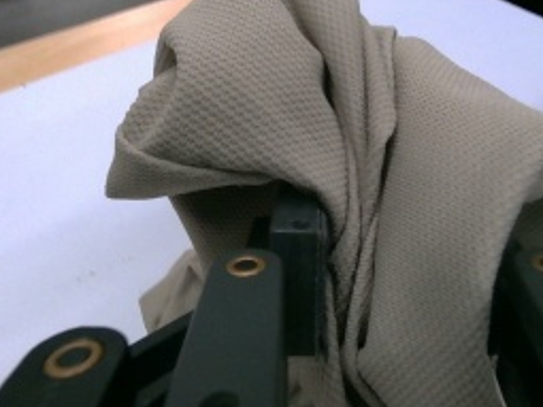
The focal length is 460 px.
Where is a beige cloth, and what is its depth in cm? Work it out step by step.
Location: (297, 96)
Edges: (142, 92), (492, 282)
Size in the image = √((492 - 142)² + (282 - 92)²) = 398 px
Real size ≈ 7.0 cm
Depth = focal length × real size / size in the image = 460 × 7.0 / 398 = 8.1 cm
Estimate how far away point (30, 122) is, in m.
0.296
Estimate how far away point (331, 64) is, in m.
0.089
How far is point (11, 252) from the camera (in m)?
0.228
